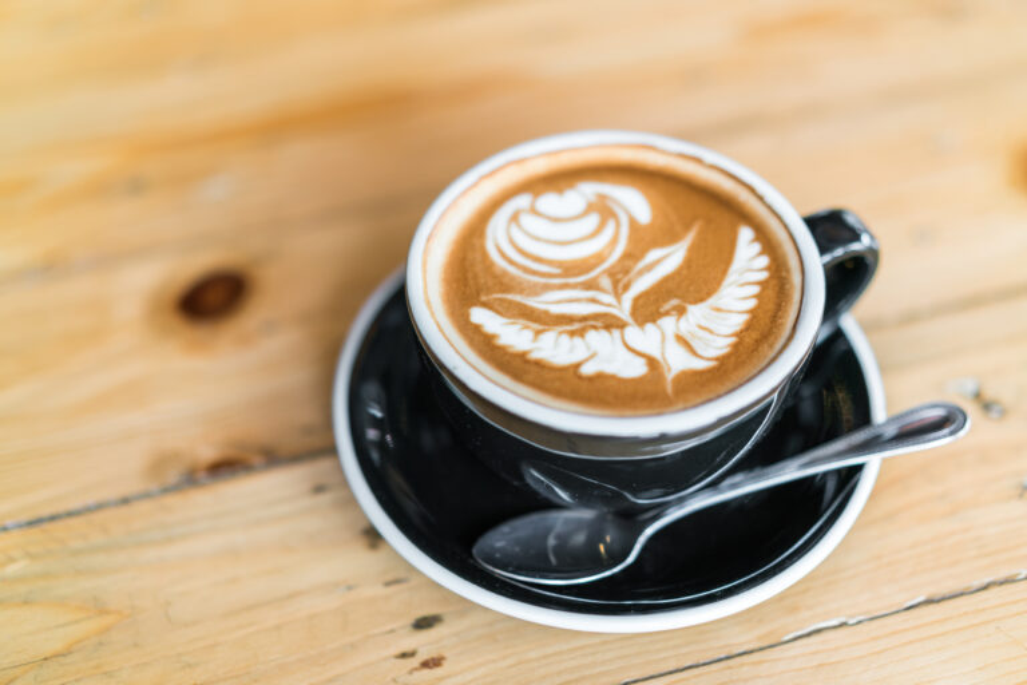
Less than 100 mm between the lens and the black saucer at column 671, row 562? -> no
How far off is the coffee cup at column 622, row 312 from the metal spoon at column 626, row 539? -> roughly 6.1 cm
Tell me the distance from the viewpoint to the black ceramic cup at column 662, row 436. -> roughly 25.9 cm
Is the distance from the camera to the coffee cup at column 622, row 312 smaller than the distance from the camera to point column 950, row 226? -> yes
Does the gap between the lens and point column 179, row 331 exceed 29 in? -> no
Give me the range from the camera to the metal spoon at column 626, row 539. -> roughly 28.8 cm
